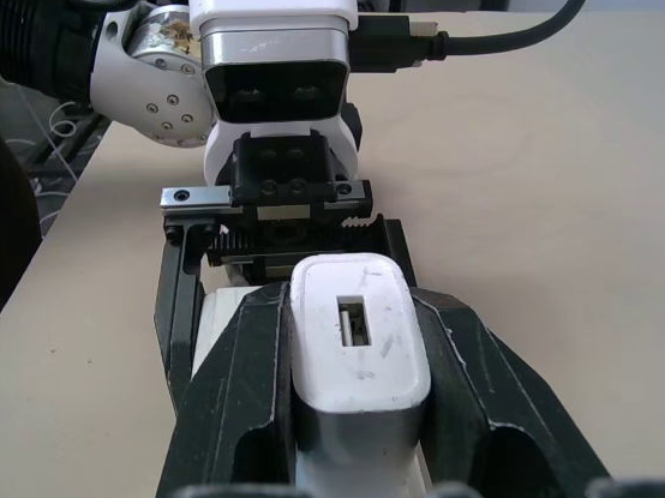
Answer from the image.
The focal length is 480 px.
**For pixel column 274, row 198 and pixel column 163, row 64, which is farther from the camera?**
pixel column 163, row 64

**Depth of pixel column 247, row 311 from the viewer, in meters? Round it. Leave out the unit.**
0.08

**depth from camera for pixel column 275, row 383
[meters] Round it. Leave out the unit.**
0.06

**Which object has the greater depth, pixel column 406, row 354 or pixel column 288, row 226?**
pixel column 288, row 226

**Based on this photo, what's the distance between pixel column 343, row 339 and pixel column 163, row 64, in meters? Round it. Leave out the unit.**
0.19

**I'm wondering how far pixel column 247, row 311 is from pixel column 275, row 383. [meters] Round it. Leave out the unit.**
0.02

**Give me the depth of pixel column 343, row 339. [meters] Round it. Leave out the unit.**
0.08

